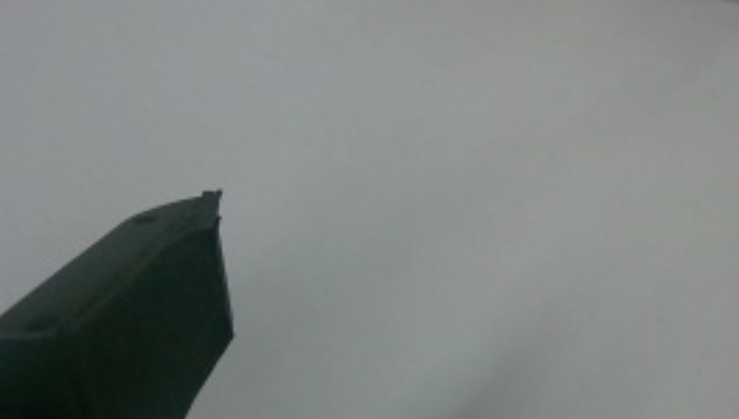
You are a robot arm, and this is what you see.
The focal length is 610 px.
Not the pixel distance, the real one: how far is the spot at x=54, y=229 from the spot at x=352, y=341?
Measured point to point, the spot at x=54, y=229 and the spot at x=352, y=341 are 9cm apart.
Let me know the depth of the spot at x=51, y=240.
From the look of it, the spot at x=51, y=240 is 19cm from the camera.
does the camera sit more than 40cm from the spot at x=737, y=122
No
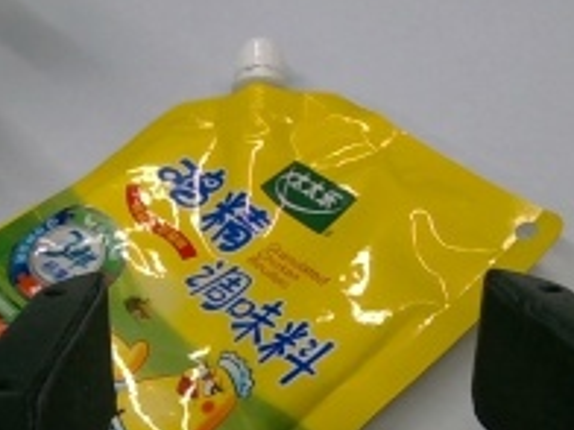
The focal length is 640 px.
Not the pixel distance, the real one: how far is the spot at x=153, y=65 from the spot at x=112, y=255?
Measured point to point, the spot at x=153, y=65 and the spot at x=112, y=255 are 11cm apart.
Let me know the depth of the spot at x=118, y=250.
From the look of it, the spot at x=118, y=250 is 22cm from the camera.
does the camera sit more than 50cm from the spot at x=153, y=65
No
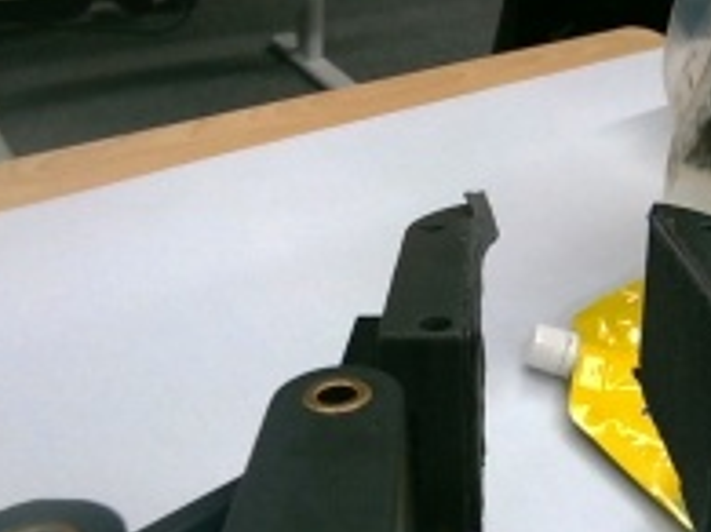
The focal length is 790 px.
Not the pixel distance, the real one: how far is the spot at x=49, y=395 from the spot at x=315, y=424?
Measured point to point, the spot at x=49, y=395 and the spot at x=315, y=424 are 29cm apart.
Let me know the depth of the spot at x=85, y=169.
From the look of it, the spot at x=85, y=169 is 49cm from the camera.
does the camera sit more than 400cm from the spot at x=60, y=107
No
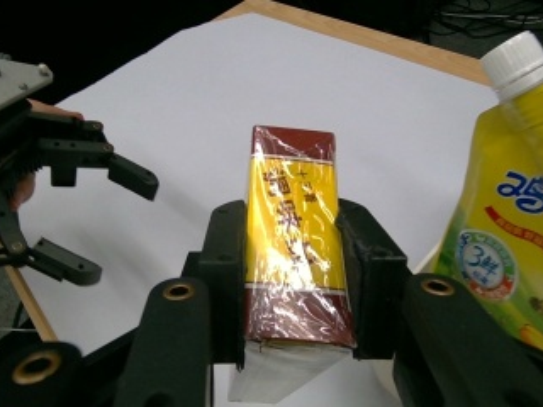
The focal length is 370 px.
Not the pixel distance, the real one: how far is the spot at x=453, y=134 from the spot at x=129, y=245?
Measured point to point, the spot at x=453, y=134 and the spot at x=129, y=245 are 35cm apart.
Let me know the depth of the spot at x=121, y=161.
From the look of it, the spot at x=121, y=161 is 26cm from the camera.
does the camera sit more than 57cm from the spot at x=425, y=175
No
